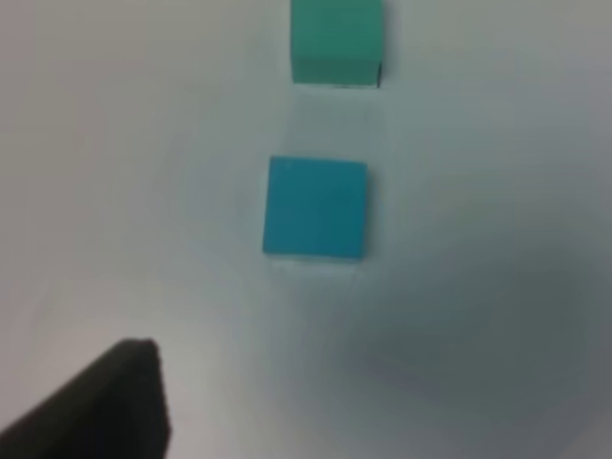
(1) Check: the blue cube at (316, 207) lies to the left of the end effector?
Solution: yes
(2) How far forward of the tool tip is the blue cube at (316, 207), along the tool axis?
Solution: 15.7 cm
